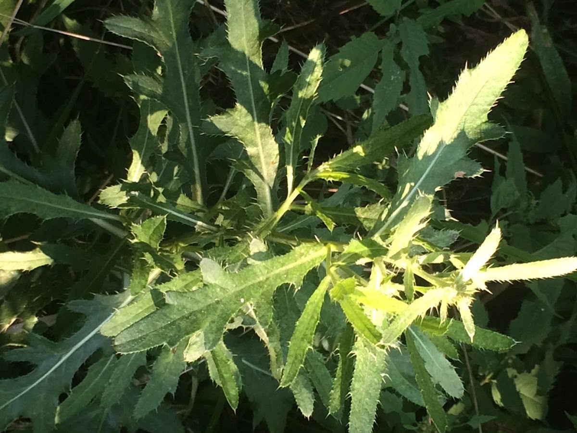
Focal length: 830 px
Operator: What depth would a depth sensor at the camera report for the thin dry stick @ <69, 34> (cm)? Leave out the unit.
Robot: 53.0
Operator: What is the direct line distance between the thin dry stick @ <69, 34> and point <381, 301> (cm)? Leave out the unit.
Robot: 29.9
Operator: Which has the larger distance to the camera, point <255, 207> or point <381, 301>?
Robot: point <255, 207>
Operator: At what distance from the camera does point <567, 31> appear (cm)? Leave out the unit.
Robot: 66.0
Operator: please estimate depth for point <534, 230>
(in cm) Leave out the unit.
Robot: 58.8
